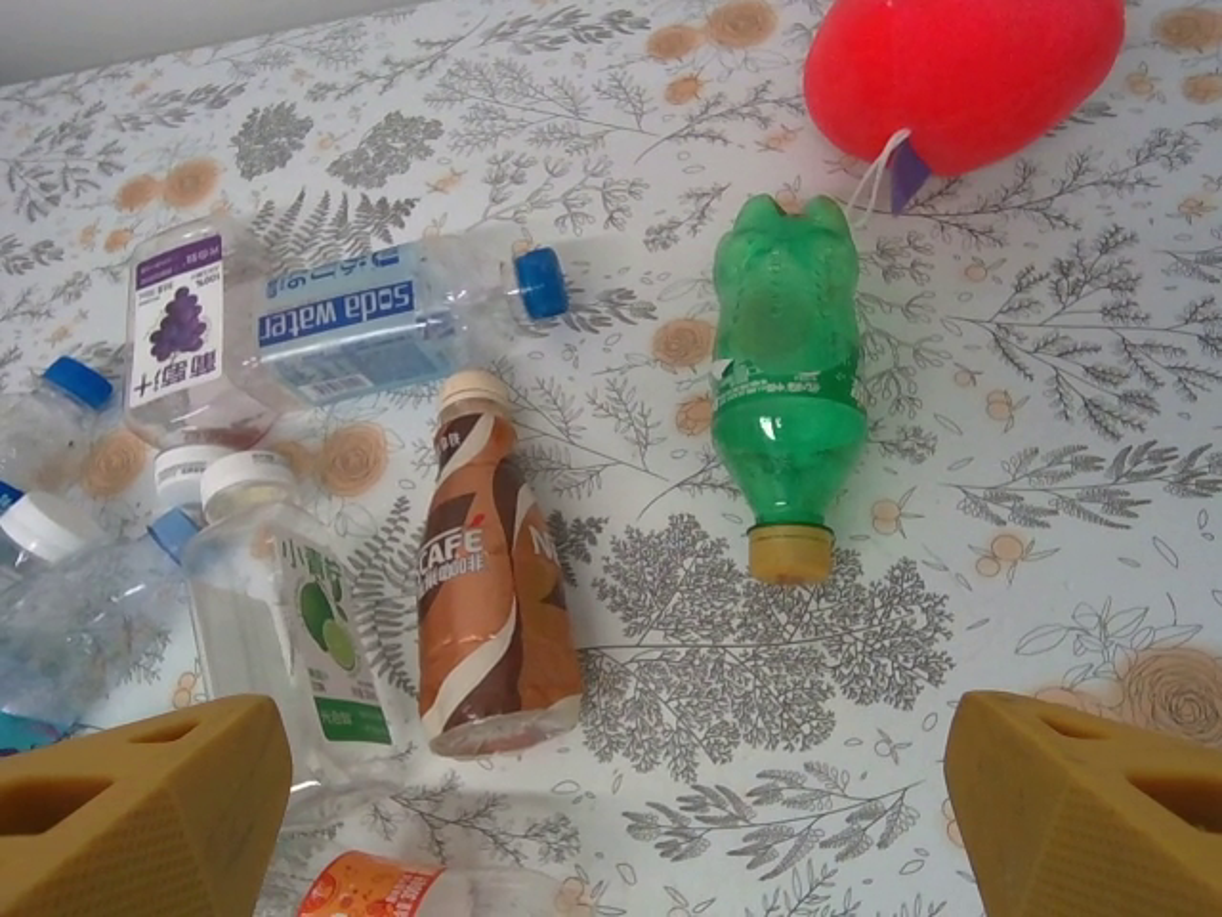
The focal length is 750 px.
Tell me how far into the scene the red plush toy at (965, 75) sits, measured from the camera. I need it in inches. around 11.5 inches
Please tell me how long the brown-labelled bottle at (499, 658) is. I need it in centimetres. around 16.3 centimetres
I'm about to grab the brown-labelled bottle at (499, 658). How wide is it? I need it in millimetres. around 54 millimetres
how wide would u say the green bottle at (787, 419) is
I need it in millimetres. around 52 millimetres
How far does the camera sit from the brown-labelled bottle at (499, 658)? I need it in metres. around 0.261 metres
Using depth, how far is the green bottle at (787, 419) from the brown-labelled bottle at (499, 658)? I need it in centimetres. around 13.5 centimetres
